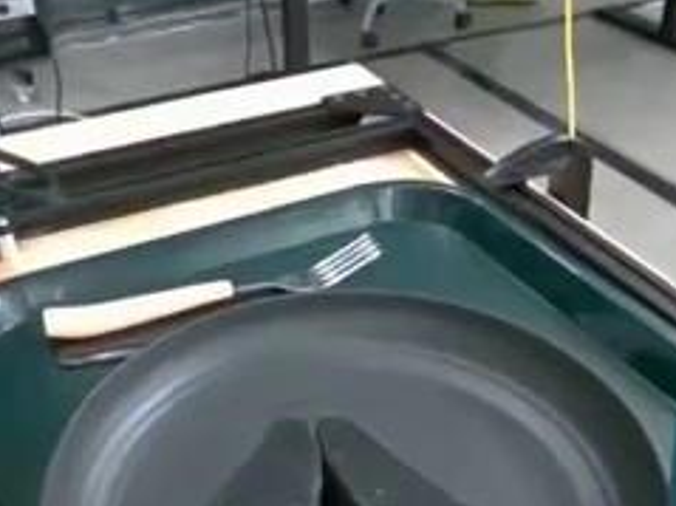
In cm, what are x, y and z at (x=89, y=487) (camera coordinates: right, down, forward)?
(-10.9, 10.3, 38.7)

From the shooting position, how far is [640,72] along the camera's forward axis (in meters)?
3.006

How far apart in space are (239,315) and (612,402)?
183 mm

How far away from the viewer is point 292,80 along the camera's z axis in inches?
32.66

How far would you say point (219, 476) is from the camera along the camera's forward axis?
1.341ft

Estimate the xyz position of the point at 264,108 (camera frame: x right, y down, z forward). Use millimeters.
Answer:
(-64, -120, 770)

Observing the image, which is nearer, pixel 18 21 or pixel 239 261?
pixel 18 21

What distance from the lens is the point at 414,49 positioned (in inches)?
128.94

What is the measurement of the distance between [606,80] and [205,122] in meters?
2.436

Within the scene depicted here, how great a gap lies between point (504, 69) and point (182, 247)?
104.42 inches

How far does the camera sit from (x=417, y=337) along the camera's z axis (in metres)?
0.473

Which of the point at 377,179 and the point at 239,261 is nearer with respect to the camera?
the point at 239,261

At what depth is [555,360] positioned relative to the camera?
43.7cm

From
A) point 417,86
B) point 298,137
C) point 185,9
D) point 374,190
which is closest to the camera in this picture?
point 374,190

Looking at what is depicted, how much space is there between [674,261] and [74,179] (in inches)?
67.47

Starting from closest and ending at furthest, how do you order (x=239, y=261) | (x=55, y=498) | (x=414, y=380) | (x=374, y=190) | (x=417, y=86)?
(x=55, y=498)
(x=414, y=380)
(x=239, y=261)
(x=374, y=190)
(x=417, y=86)

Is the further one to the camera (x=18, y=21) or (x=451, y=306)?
(x=451, y=306)

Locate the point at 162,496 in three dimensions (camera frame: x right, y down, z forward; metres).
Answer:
(-0.078, 0.108, 0.396)

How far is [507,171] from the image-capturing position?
0.611m

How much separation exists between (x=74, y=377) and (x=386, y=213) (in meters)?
0.237

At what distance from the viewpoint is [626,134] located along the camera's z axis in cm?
263.9

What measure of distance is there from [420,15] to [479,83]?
679mm

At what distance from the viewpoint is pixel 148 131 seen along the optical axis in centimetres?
72.1
